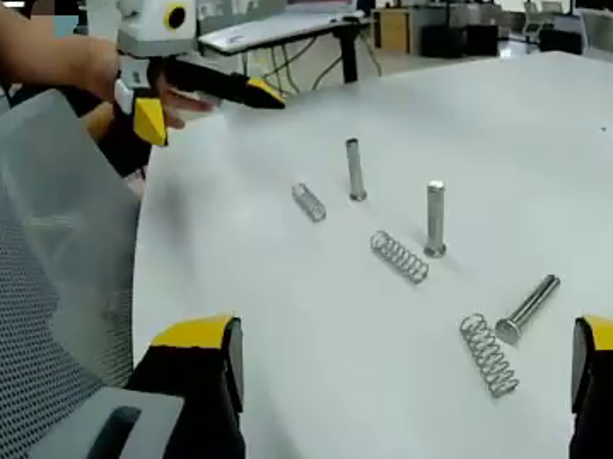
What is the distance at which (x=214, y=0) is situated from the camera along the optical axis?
191.53 inches

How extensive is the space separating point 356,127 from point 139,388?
471 mm

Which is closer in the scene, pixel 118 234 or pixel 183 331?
pixel 183 331

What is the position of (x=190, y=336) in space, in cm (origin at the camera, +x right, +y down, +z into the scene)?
(-5.1, 4.6, 14.4)

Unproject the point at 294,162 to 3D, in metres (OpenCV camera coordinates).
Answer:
(-0.015, -0.080, 0.434)

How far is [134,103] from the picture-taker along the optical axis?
270 millimetres

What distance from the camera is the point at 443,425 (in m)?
0.16

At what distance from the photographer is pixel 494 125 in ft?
1.52

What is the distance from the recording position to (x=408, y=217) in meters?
0.31

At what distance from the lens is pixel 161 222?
357 mm

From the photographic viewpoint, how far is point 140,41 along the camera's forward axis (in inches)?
10.63

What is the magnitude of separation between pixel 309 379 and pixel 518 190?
27.1 centimetres

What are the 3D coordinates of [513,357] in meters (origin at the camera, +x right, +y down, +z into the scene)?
(0.114, 0.081, 0.178)

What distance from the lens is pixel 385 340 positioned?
0.21 meters

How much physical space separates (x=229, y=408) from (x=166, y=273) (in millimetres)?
190

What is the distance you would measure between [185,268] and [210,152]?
0.25 m

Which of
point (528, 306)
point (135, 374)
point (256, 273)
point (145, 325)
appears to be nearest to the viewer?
point (135, 374)

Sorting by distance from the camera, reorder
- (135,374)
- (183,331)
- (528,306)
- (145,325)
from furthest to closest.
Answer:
(145,325), (528,306), (183,331), (135,374)

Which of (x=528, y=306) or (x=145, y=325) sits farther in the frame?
(x=145, y=325)

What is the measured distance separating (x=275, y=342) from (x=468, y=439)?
12.7 cm

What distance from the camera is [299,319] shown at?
236mm

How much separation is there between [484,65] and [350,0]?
1.720ft

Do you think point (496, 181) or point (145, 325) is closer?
point (145, 325)
